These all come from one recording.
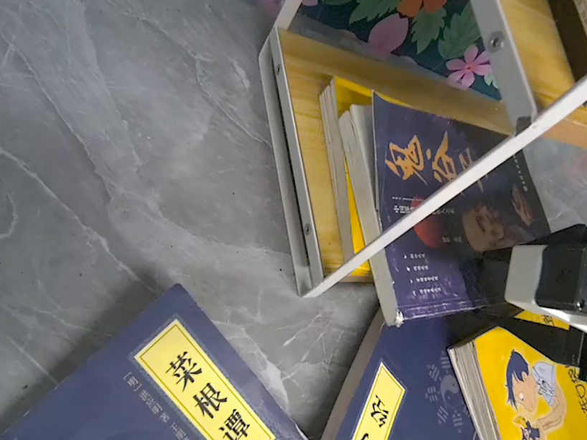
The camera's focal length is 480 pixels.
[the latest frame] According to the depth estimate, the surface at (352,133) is 13.9 inches from the camera.
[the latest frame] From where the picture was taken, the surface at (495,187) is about 16.1 inches away.
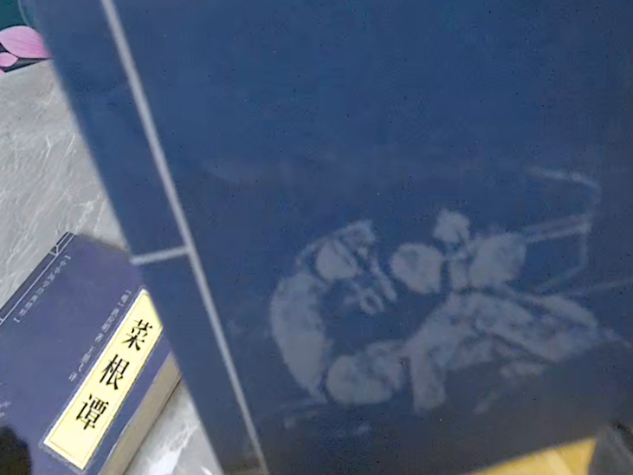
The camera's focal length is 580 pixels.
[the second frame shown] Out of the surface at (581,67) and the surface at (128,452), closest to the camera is the surface at (581,67).
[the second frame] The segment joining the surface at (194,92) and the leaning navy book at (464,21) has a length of 1.4 inches.
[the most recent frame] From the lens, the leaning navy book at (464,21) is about 2.8 inches away.
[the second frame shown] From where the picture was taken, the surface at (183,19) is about 2.6 inches away.
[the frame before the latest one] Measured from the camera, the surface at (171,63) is 15.3 inches away.
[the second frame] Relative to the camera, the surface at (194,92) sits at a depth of 2.9 inches.
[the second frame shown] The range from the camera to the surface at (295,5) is 2.6 inches.
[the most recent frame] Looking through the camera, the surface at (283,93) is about 2.9 inches away.
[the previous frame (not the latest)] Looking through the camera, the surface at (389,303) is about 12.4 inches away.
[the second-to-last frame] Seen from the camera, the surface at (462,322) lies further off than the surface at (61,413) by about 7.2 inches.
